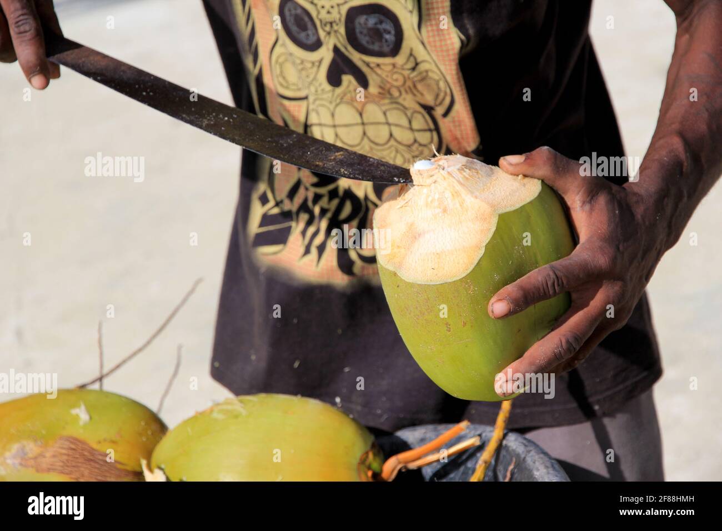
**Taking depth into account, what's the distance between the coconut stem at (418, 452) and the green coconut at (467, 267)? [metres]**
Approximately 0.200 metres.

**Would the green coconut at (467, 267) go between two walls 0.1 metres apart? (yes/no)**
No.

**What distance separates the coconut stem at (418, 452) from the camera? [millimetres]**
Approximately 1122 millimetres.

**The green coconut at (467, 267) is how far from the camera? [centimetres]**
Approximately 101.6 centimetres.

